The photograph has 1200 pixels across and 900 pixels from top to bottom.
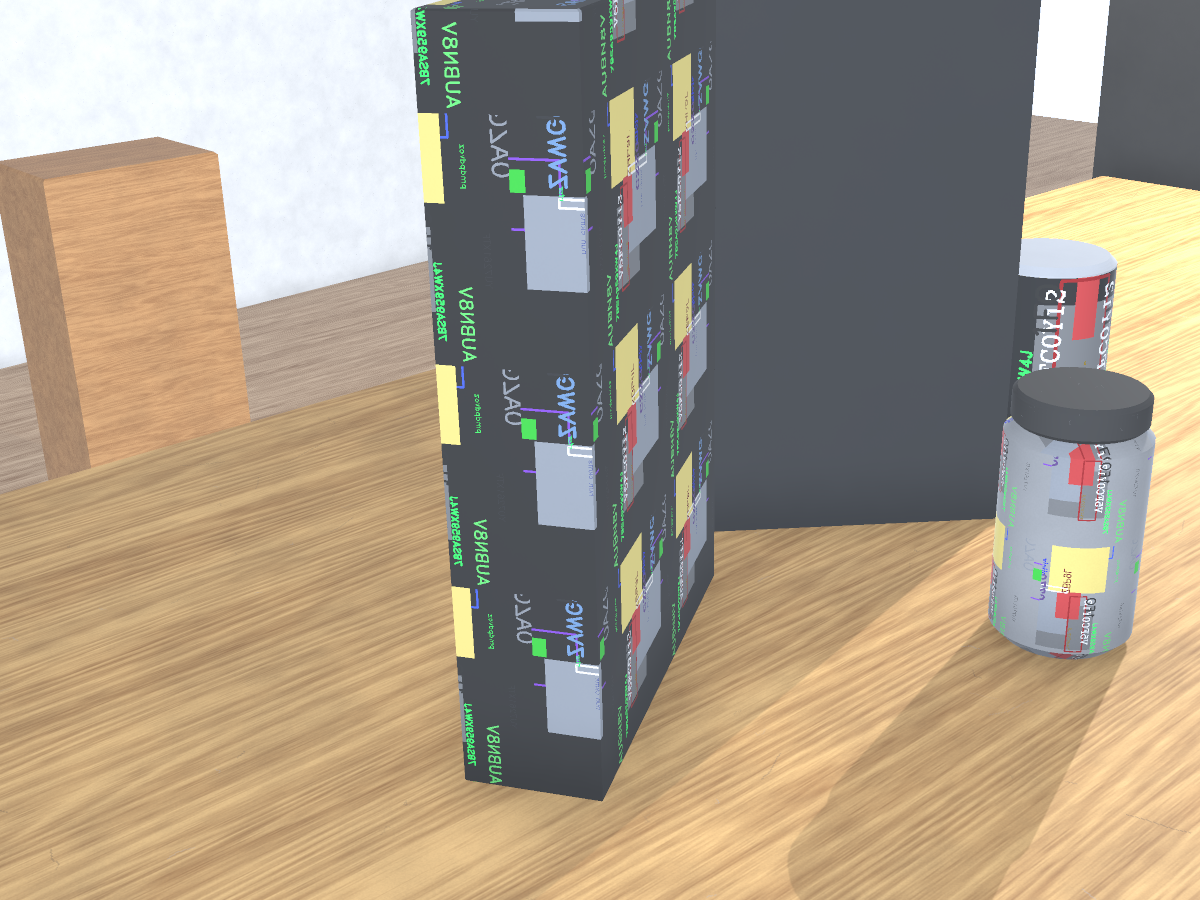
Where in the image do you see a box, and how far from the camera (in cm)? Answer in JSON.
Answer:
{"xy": [570, 363], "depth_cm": 50.0}

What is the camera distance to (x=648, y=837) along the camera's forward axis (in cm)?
54.4

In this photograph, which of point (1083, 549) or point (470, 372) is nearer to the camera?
point (470, 372)

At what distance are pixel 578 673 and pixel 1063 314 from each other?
0.421m

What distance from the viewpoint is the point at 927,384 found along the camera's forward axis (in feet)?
2.481

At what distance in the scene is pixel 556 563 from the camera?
0.531 m

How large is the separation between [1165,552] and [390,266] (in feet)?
10.904

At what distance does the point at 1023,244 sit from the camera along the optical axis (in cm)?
87.5

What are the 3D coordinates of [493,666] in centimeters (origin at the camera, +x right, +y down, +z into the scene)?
(-4.0, 8.0, 55.6)

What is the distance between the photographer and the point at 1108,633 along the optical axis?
2.111 ft

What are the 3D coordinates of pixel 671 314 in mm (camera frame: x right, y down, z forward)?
(29, -55, 603)

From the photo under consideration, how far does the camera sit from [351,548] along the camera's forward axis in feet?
2.539

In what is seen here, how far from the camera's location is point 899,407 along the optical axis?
2.494ft

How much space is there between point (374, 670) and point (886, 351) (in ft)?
0.974

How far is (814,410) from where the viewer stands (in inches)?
29.86

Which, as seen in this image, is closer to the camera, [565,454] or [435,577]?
[565,454]

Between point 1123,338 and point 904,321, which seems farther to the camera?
point 1123,338

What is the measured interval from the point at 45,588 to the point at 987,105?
51.3 centimetres
